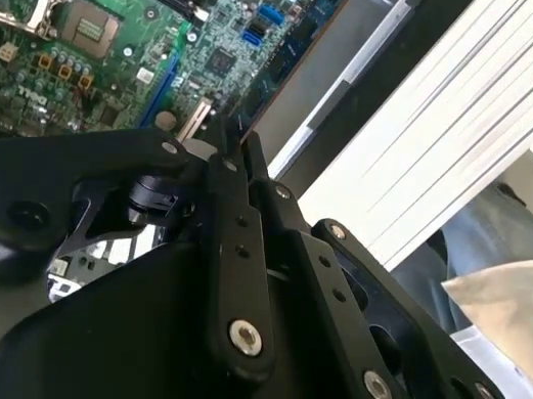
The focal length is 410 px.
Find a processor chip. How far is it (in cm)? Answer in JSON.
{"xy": [90, 30], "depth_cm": 34.3}
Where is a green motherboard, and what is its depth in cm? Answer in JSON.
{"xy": [92, 77], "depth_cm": 36.5}
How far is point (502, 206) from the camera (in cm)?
84.1
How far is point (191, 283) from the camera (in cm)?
7.9
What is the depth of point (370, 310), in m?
0.097
